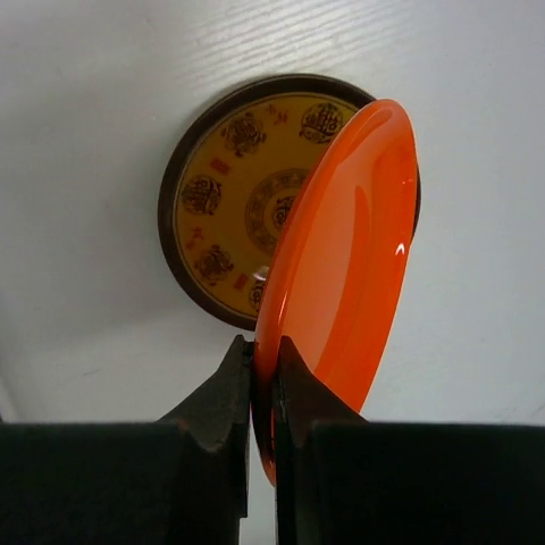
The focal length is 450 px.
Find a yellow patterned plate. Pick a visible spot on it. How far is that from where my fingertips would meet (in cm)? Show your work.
Where the fingertips would meet: at (259, 345), depth ≈ 14.9 cm
Yellow patterned plate: at (235, 173), depth ≈ 24.4 cm
Ahead = object depth − fingertip depth = 24.4 − 14.9 = 9.5 cm
Right of the fingertips ≈ -1.4 cm
Down from the fingertips ≈ -7.9 cm
Straight-line distance = √(ahead² + right² + down²) = √(9.5² + (-1.4)² + (-7.9)²) = 12.4 cm
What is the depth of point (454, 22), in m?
0.24
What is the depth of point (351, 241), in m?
0.19
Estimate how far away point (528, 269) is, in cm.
32.0
